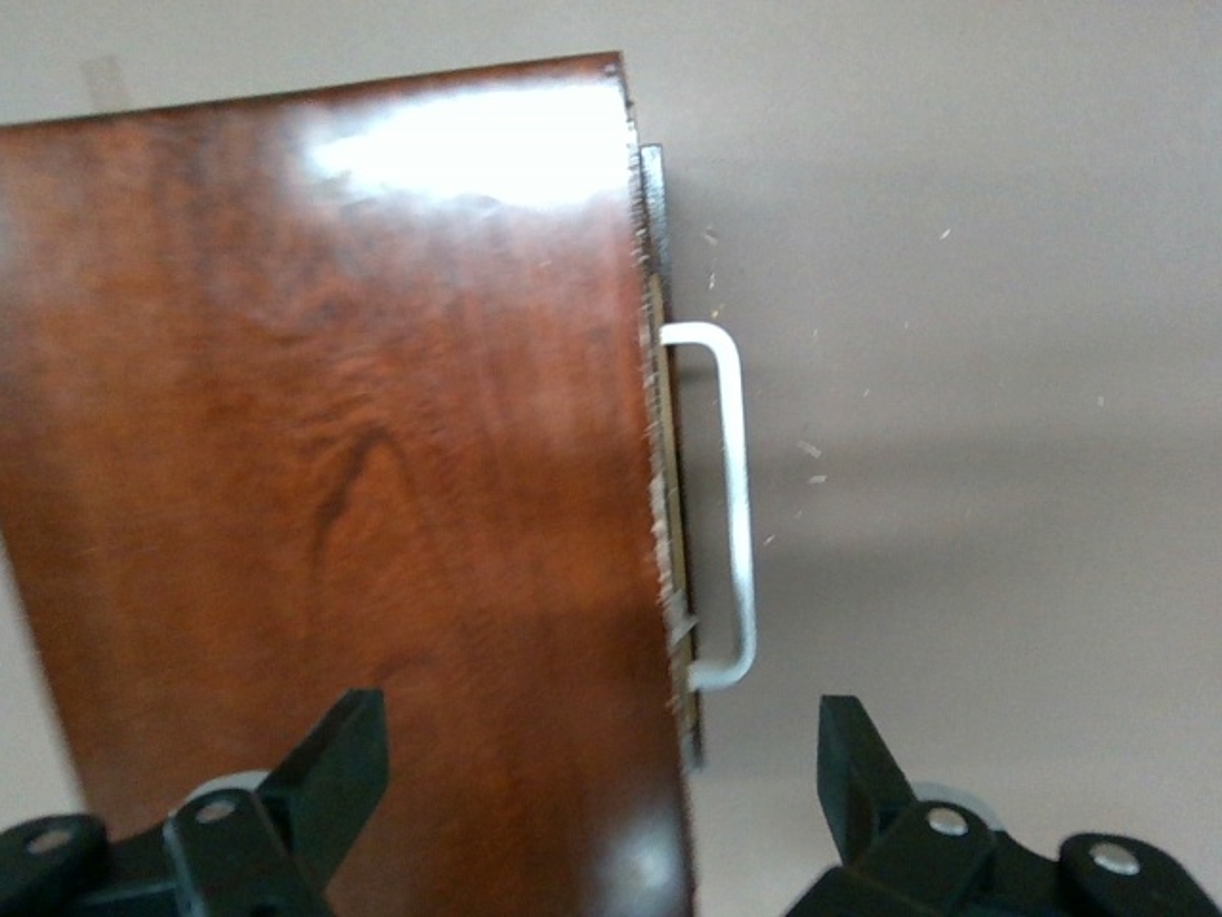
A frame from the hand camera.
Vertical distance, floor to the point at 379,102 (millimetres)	210
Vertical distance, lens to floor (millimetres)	466
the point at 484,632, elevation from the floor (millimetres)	210
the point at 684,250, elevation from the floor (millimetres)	0
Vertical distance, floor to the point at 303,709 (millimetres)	211
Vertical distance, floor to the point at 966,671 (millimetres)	0
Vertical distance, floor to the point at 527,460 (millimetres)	210
